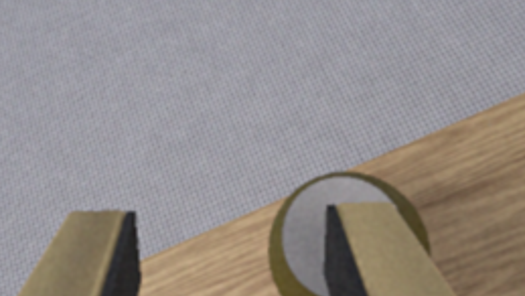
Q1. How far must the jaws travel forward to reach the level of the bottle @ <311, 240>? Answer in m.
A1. approx. 0.038 metres

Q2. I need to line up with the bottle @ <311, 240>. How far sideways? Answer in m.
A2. right by 0.020 metres

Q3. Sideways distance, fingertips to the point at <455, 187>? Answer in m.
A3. right by 0.094 metres

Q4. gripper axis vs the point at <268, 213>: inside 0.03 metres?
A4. no

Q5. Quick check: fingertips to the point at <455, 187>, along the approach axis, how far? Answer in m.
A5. approx. 0.124 metres

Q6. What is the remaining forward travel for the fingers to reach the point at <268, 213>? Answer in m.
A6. approx. 0.133 metres

